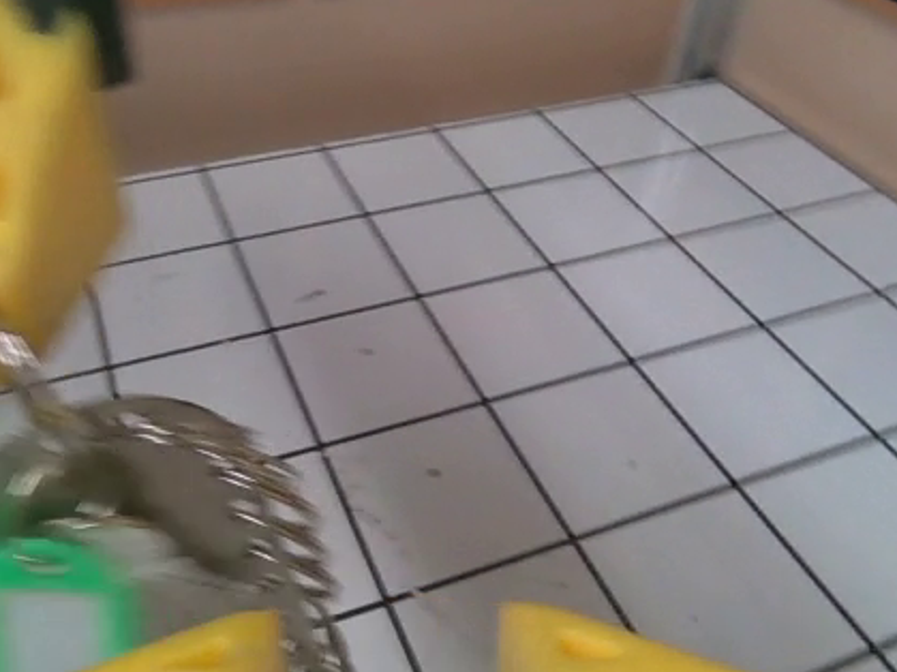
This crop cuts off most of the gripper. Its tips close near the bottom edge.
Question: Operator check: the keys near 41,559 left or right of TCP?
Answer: That's left.

